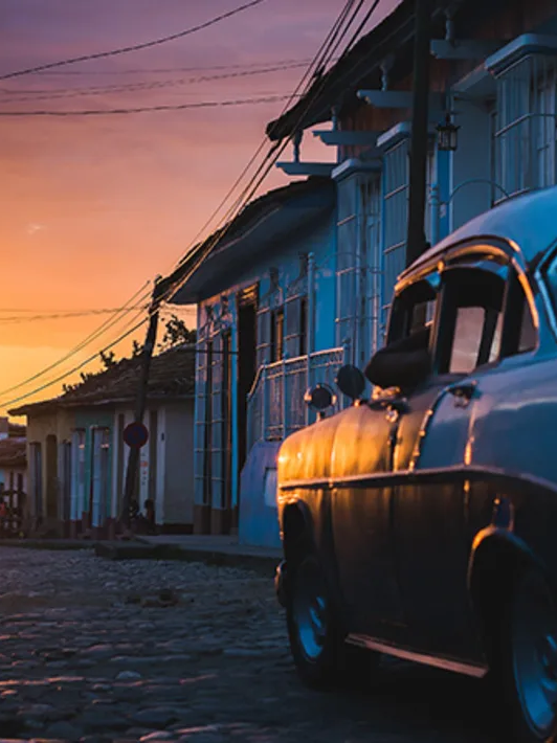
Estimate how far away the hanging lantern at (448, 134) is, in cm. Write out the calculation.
Opposite edges: (447, 112), (447, 151)
Real size ≈ 38.8 cm
Size in pixels = 151 - 112 = 39 px
Focal length ≈ 1720 px
Distance = focal length · real size / size in pixels = 1720 · 38.8 / 39 = 1711.2 cm
